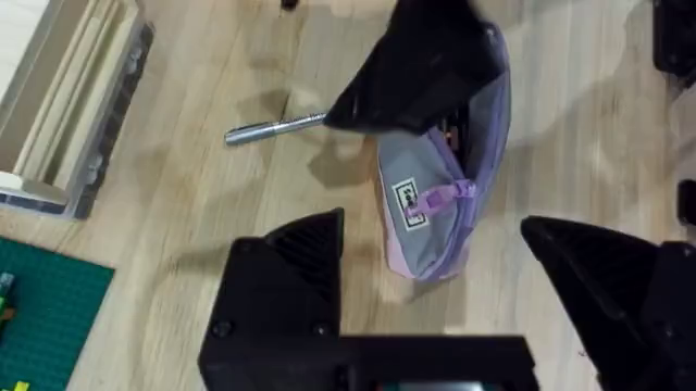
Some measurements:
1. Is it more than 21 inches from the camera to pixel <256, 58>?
No.
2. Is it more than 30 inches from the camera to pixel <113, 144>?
No.
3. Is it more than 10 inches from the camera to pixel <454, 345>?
No.
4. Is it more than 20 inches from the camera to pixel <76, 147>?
No.
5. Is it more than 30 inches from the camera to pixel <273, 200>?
No.
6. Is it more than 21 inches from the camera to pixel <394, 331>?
No.
